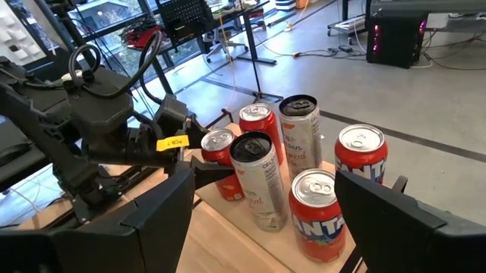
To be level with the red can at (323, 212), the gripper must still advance 11.5 centimetres.
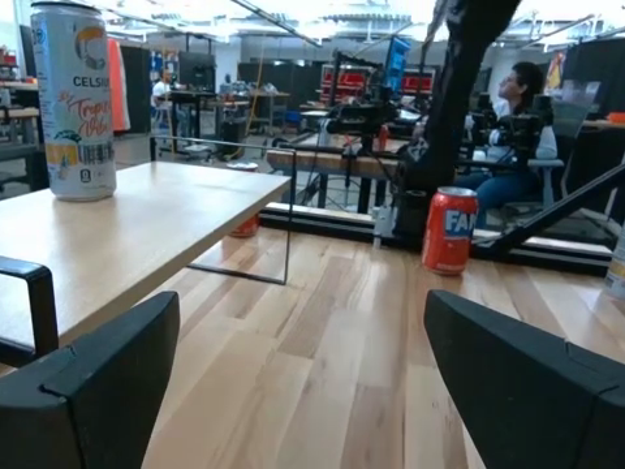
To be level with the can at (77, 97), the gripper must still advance 25.5 centimetres.
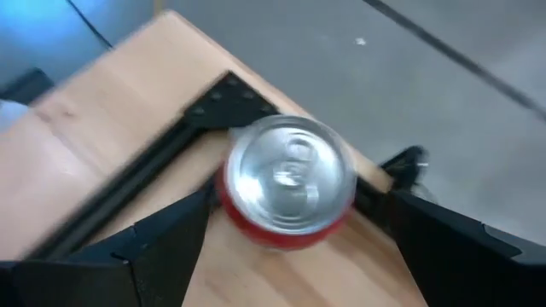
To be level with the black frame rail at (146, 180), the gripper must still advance 10.0 centimetres.
